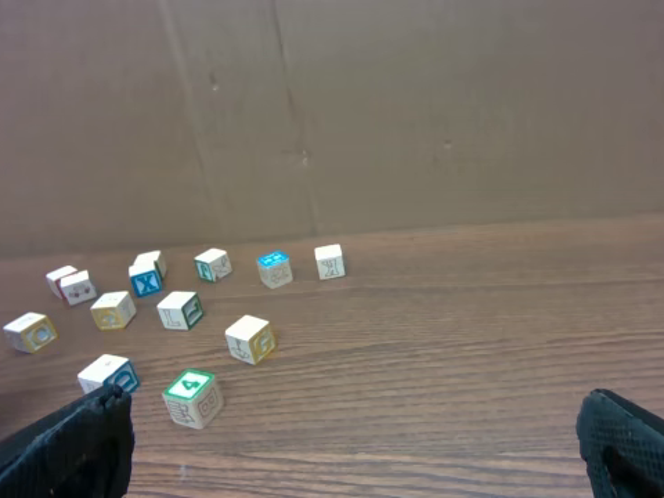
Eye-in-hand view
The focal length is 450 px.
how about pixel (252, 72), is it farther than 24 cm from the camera yes
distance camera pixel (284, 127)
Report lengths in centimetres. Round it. 60 cm
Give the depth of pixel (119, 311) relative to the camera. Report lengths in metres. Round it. 0.50 m
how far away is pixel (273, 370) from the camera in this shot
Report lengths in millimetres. 401 mm
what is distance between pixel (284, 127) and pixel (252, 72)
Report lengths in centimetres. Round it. 8 cm
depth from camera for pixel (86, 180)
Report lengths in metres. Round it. 0.70 m
